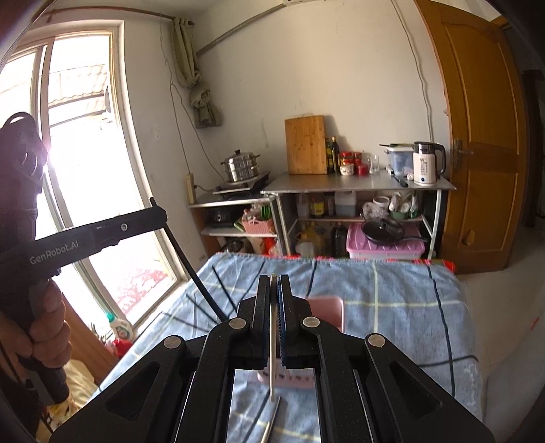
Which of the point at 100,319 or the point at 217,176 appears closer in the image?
the point at 100,319

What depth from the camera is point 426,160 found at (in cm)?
84.4

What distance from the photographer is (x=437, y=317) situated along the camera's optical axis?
0.312 metres

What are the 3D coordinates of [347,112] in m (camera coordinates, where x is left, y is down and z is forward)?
(-0.547, -0.838, 1.270)

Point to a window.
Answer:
[84, 153]

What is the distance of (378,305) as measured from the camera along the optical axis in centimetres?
40.1

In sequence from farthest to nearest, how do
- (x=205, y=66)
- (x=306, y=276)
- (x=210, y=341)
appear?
(x=205, y=66)
(x=306, y=276)
(x=210, y=341)

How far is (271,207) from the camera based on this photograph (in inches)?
52.45

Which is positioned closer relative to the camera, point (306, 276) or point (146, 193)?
point (306, 276)

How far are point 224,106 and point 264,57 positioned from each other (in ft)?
1.825

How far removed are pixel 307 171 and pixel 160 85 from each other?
4.430 feet

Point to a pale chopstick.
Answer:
(272,361)

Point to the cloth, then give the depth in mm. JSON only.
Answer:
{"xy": [392, 307], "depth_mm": 385}

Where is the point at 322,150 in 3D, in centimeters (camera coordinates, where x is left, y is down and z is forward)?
(-37.3, -57.1, 141.5)

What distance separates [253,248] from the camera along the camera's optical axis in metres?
1.853

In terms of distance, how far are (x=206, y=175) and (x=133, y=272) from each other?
59.78 inches

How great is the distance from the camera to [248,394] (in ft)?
0.932

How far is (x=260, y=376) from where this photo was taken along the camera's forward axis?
0.304m

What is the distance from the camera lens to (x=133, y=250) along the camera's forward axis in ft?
8.749

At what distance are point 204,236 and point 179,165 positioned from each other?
0.633 metres

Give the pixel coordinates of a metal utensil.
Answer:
(270, 423)
